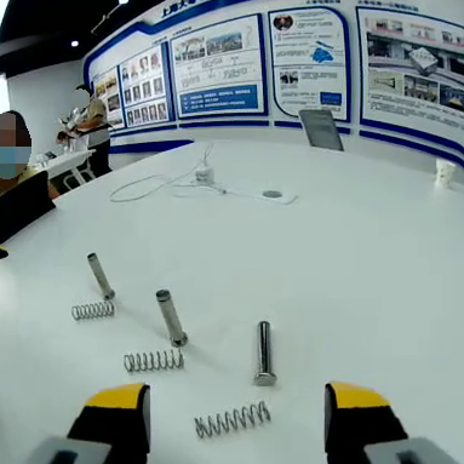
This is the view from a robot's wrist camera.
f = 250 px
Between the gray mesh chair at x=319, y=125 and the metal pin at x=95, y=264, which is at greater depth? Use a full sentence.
Given the gray mesh chair at x=319, y=125 and the metal pin at x=95, y=264, the farther one from the lens is the gray mesh chair.

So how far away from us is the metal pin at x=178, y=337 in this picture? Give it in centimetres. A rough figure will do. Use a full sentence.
The distance between the lens and the metal pin at x=178, y=337 is 21 cm.

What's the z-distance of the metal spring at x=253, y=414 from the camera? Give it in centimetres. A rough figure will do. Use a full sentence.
The distance from the camera to the metal spring at x=253, y=414 is 16 cm.

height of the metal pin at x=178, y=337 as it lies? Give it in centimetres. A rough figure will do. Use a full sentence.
In this pose, the height of the metal pin at x=178, y=337 is 6 cm.

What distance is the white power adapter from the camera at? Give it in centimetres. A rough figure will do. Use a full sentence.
From the lens, the white power adapter is about 54 cm away.

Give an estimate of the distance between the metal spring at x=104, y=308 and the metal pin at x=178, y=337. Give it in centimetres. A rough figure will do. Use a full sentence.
In the real scene, the metal spring at x=104, y=308 and the metal pin at x=178, y=337 are separated by 11 cm, point to point.

